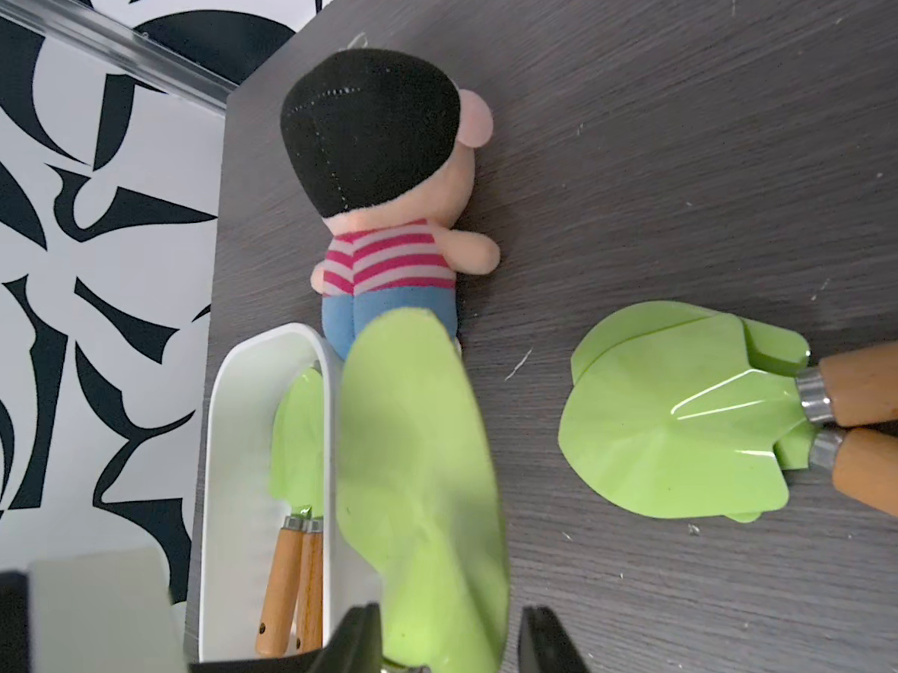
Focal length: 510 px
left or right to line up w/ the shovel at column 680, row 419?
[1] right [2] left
1
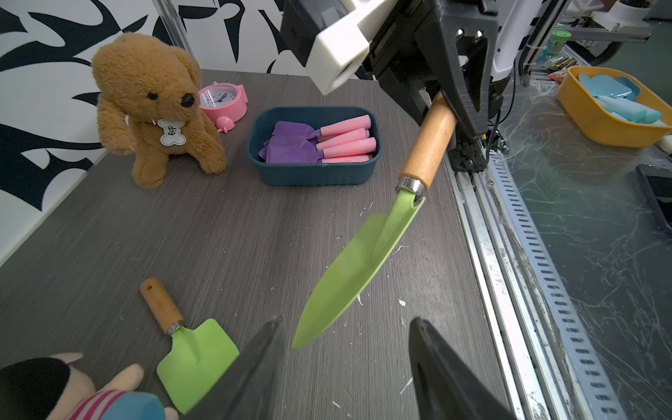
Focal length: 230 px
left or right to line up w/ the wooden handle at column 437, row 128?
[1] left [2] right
2
